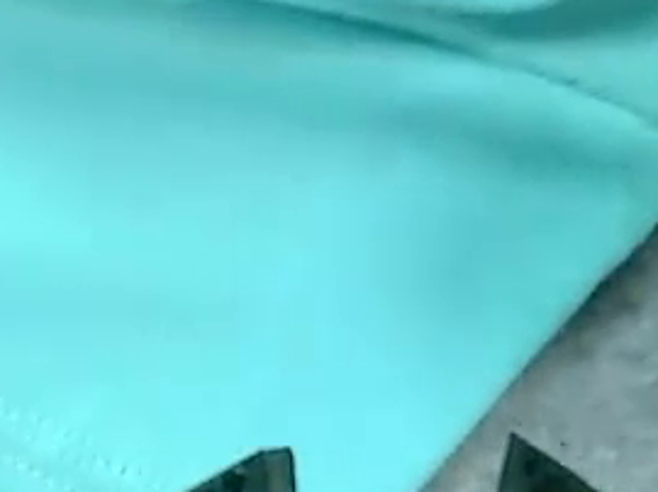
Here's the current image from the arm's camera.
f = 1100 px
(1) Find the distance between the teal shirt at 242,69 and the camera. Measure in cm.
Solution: 15 cm.
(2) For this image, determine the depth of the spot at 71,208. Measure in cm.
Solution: 15 cm.
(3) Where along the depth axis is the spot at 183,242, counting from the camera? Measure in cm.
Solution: 16 cm.
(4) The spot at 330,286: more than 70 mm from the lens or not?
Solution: Yes.
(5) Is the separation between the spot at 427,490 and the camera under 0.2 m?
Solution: Yes.
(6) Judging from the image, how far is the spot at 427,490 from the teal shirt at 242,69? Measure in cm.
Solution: 7 cm.
